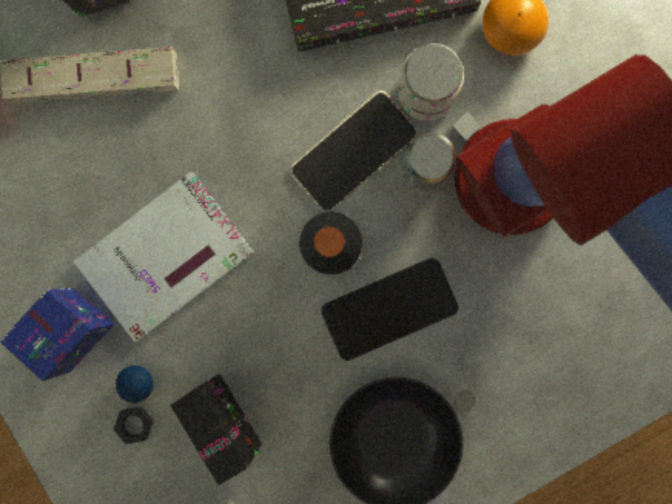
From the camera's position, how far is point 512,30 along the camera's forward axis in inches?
53.74

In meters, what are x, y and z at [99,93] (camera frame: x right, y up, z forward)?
(-0.269, 0.181, 1.417)

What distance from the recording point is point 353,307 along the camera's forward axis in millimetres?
1422

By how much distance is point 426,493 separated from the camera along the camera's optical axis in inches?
54.90

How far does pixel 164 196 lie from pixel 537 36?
461 mm

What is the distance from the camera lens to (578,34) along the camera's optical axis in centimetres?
143.0

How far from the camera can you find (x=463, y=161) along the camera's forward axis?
1285 millimetres

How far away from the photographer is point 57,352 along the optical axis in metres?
1.312

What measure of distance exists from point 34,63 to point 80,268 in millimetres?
238

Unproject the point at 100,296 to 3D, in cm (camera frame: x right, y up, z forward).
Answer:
(-26.9, -5.1, 142.4)

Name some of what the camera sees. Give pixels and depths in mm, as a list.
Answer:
- book (164, 256): 1423 mm
- jar (430, 82): 1283 mm

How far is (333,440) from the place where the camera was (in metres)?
1.392

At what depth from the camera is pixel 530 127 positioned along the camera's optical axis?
0.887 metres
